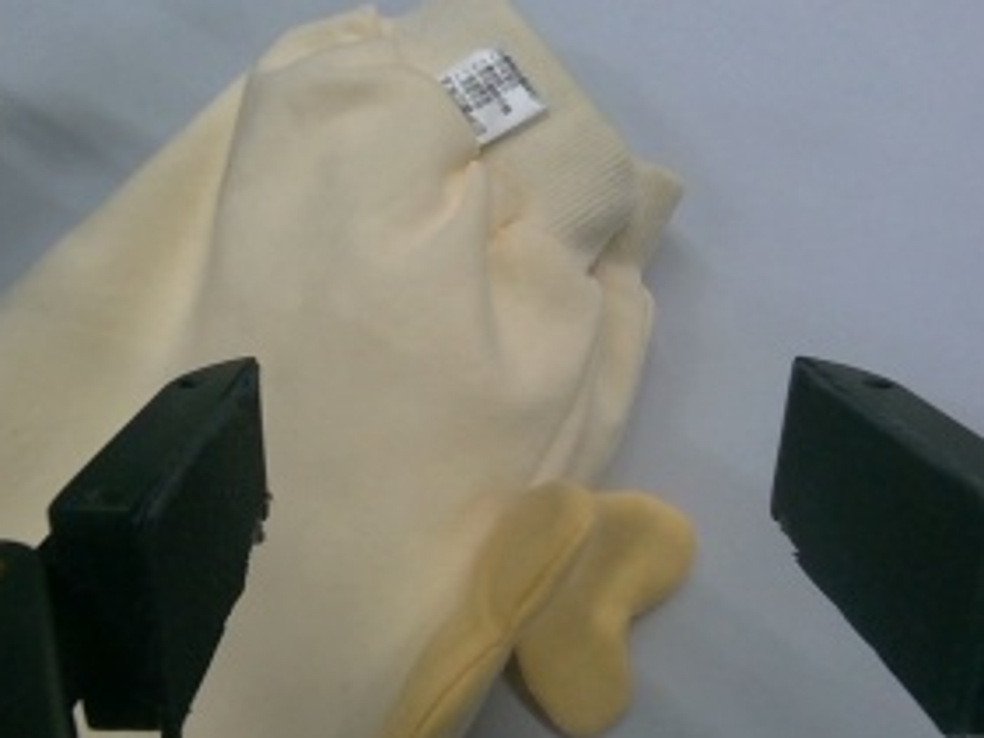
Prompt: Let's figure out how wide the small label is.
Response: About 0.014 metres across.

Prompt: The small label at pixel (x=484, y=82) from the ribbed hem at pixel (x=562, y=159), distance?
Response: Somewhere around 0.023 metres.

Prompt: Report the depth value at the small label.
Response: Estimated at 0.155 metres.

Prompt: Give me the depth of the ribbed hem.
Response: The depth is 0.151 metres.

